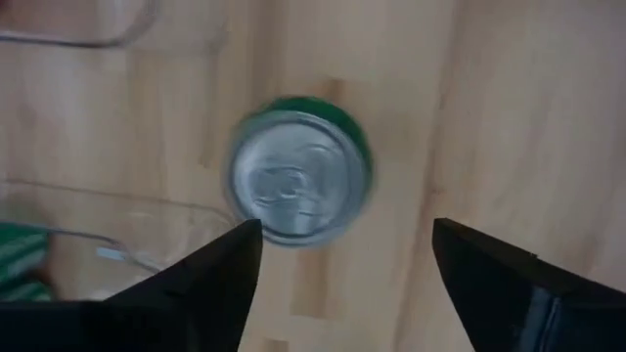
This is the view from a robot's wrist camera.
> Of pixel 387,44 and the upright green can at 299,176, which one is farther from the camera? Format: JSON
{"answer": "pixel 387,44"}
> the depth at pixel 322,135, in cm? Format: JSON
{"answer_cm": 12}
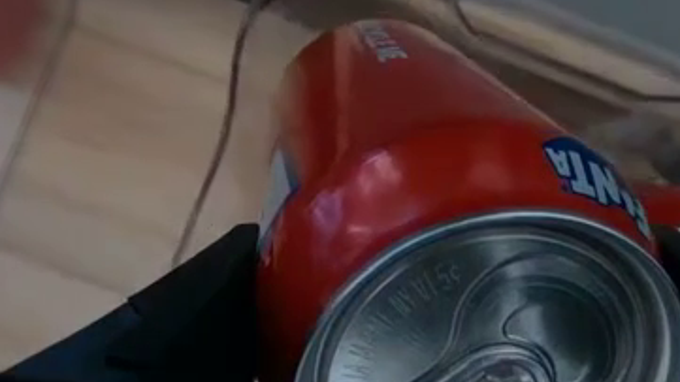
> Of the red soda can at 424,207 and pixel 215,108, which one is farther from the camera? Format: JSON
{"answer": "pixel 215,108"}
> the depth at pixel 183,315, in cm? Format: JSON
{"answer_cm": 7}
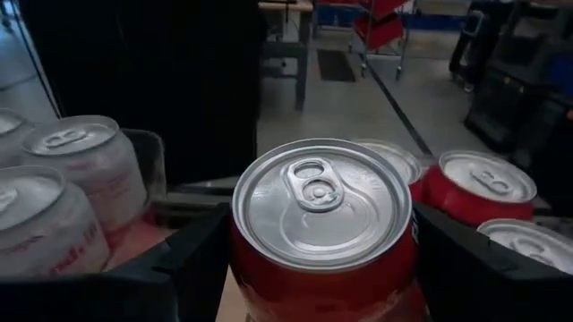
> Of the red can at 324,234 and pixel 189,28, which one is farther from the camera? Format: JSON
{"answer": "pixel 189,28"}
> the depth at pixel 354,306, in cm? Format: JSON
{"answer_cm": 8}
